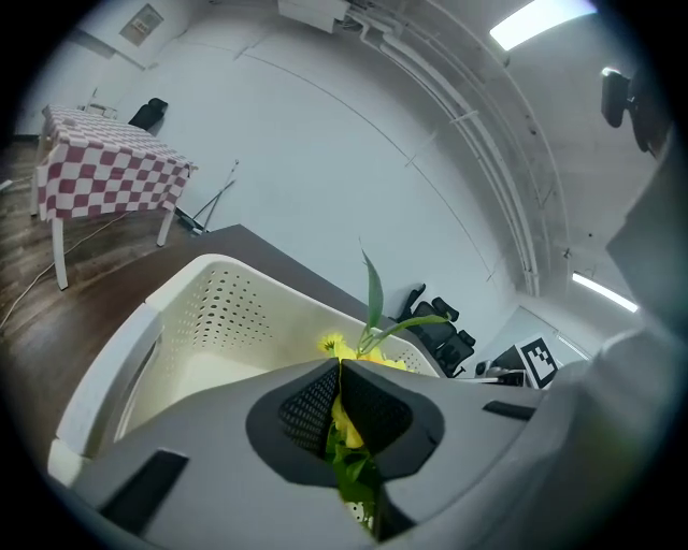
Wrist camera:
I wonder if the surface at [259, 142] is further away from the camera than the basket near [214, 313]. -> Yes.
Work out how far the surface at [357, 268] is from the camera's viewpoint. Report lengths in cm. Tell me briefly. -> In camera coordinates, the surface at [357, 268] has a depth of 190.6cm.
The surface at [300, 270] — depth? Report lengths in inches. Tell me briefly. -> From the lens, the surface at [300, 270] is about 24.7in away.
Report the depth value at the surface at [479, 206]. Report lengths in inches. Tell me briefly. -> The surface at [479, 206] lies at roughly 72.6in from the camera.
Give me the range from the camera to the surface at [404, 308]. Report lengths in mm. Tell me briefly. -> The range from the camera to the surface at [404, 308] is 2019mm.
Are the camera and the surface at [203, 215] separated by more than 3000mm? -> No.
